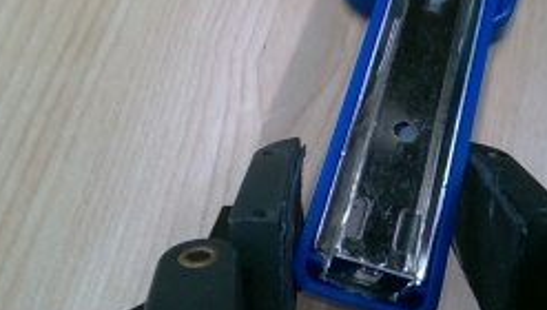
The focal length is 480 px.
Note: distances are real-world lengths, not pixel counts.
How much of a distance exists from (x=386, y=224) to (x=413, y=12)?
41 millimetres

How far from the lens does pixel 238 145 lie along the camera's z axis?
0.424 ft

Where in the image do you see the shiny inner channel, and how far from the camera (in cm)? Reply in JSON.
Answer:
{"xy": [404, 129], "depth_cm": 8.5}

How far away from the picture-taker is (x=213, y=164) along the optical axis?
12.8cm

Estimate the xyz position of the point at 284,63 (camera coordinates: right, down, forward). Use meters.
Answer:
(0.004, -0.026, 0.136)

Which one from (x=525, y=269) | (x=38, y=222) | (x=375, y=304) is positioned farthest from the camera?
(x=38, y=222)

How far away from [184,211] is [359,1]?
0.074 meters

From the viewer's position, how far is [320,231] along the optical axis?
8.1 centimetres

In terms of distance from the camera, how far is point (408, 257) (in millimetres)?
85

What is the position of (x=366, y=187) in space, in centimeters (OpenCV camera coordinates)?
(1.7, 0.6, 8.5)

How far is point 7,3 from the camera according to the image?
0.485 feet

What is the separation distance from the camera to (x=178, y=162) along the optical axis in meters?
0.129

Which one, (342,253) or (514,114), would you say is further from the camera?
(514,114)

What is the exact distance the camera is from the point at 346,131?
0.086 meters

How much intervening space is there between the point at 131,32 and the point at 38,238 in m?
0.061

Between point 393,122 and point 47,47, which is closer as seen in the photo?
point 393,122

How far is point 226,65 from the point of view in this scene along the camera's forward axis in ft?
0.450

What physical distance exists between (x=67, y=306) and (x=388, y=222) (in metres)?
0.082
